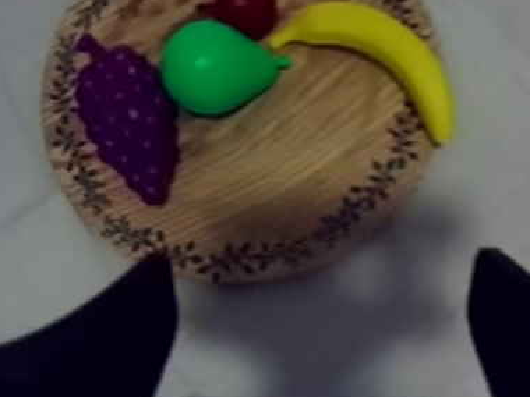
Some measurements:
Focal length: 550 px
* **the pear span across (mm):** 75
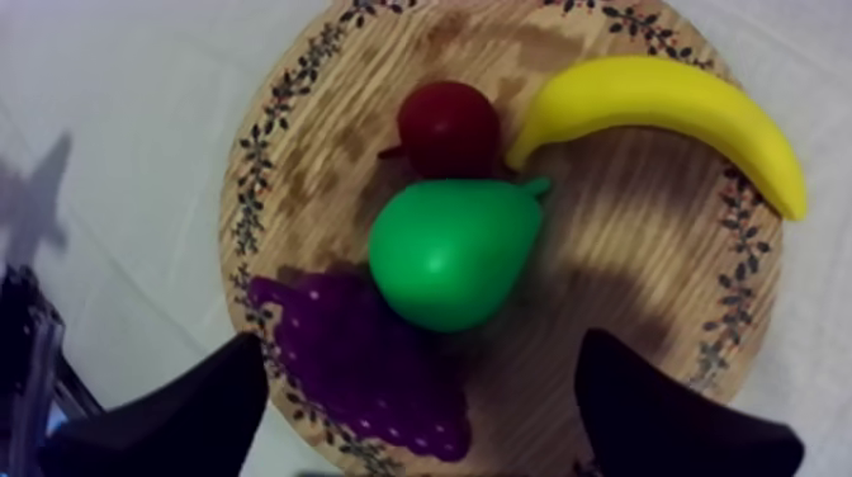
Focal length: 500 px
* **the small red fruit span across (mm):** 48
